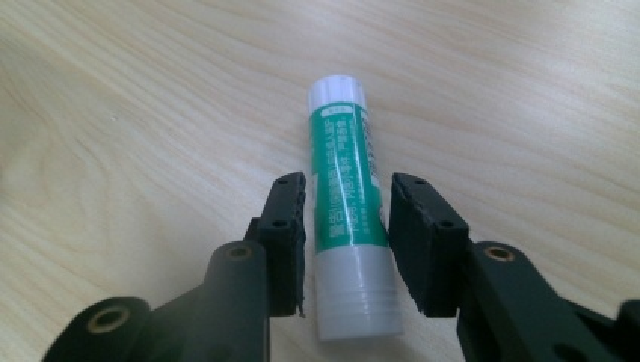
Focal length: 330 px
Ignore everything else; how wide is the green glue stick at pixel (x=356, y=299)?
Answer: 1.9 cm
